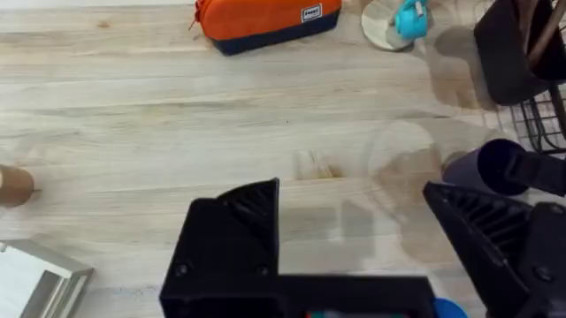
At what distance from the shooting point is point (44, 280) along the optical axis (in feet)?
1.361

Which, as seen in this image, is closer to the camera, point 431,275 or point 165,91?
point 431,275

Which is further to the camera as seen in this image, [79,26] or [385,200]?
[79,26]

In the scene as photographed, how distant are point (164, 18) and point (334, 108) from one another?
334 mm

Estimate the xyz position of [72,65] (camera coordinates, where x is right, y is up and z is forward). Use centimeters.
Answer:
(-34.5, 16.0, 53.3)

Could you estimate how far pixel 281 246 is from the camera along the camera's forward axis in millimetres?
480

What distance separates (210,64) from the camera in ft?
1.776

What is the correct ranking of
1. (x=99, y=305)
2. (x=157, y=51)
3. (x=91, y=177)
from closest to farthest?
1. (x=99, y=305)
2. (x=91, y=177)
3. (x=157, y=51)

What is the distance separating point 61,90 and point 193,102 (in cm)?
21.4

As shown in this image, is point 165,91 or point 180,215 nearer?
point 180,215

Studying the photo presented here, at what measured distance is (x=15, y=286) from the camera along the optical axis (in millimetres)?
404

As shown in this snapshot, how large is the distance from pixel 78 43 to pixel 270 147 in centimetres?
37.1

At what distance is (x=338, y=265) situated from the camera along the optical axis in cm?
47.7

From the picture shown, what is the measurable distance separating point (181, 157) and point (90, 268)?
0.202 m

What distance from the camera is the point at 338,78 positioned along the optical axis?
1.782 feet

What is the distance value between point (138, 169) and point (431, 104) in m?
0.485

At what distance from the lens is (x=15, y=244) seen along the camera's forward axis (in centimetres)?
43.0

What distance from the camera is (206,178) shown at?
49.8 centimetres

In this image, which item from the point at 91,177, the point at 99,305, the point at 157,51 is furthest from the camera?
the point at 157,51

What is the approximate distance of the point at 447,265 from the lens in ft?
1.581

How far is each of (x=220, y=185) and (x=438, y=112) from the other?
0.375 meters

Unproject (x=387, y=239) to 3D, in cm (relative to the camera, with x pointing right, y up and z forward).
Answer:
(16.2, -11.7, 48.7)

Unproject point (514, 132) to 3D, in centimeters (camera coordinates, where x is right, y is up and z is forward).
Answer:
(38.6, 5.0, 53.2)
